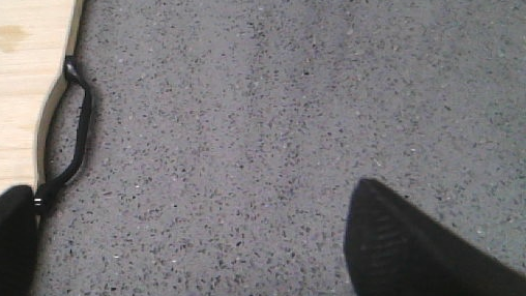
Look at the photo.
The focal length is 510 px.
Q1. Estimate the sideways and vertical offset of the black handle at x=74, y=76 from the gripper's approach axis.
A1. Left 3.2 inches and down 1.9 inches.

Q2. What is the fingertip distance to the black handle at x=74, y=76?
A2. Around 9.7 inches.

